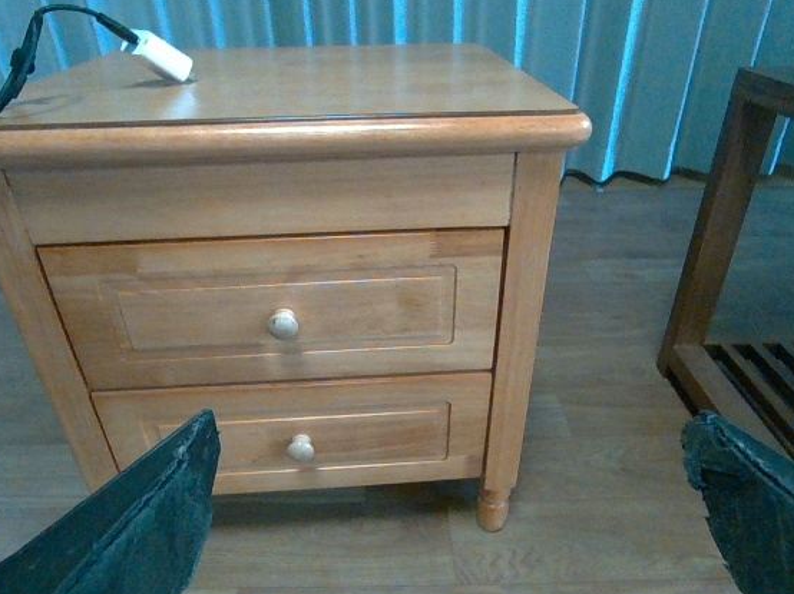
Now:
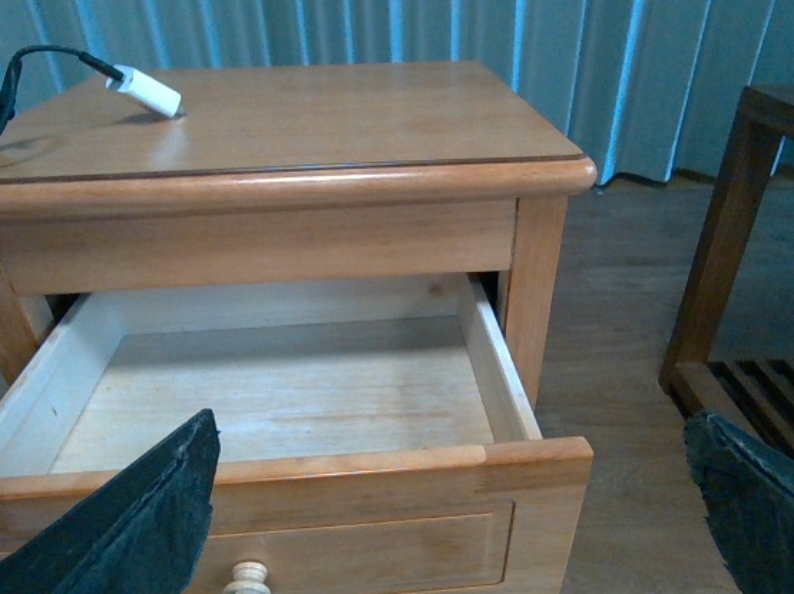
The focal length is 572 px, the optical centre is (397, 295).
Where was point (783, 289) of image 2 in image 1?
[780, 281]
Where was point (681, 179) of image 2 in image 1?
[680, 178]
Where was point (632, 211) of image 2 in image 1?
[632, 206]
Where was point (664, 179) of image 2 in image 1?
[663, 177]
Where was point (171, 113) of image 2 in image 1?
[182, 79]
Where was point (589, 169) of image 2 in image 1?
[585, 124]
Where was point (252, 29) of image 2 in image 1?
[259, 23]
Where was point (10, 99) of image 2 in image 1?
[30, 54]
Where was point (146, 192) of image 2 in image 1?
[160, 139]
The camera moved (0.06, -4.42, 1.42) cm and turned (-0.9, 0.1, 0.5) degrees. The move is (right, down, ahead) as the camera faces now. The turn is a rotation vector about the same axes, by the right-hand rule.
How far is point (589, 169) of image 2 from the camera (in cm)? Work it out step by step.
Same point in image 1: (585, 124)
Lens distortion: small
Without the rotation = (585, 124) rotated by (0.9, -0.1, -0.5) degrees = (583, 113)
Disparity in y = 113 - 169 = -56 px
Pixels from centre = 113 - 295 = -182 px
Depth = (focal length × move down - pixels from centre × move ahead) / disparity = (572 × (-4.42) - (-182) × 1.42) / (-56) = (-2528.24 - (-258.44)) / (-56) = -2269.8 / (-56) = 40.5 cm
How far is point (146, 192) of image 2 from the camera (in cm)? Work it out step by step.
Same point in image 1: (160, 139)
Lens distortion: small
Without the rotation = (160, 139) rotated by (0.9, -0.1, -0.5) degrees = (156, 131)
Disparity in y = 131 - 192 = -61 px
Pixels from centre = 131 - 295 = -164 px
Depth = (focal length × move down - pixels from centre × move ahead) / disparity = (572 × (-4.42) - (-164) × 1.42) / (-61) = (-2528.24 - (-232.88)) / (-61) = -2295.36 / (-61) = 37.6 cm
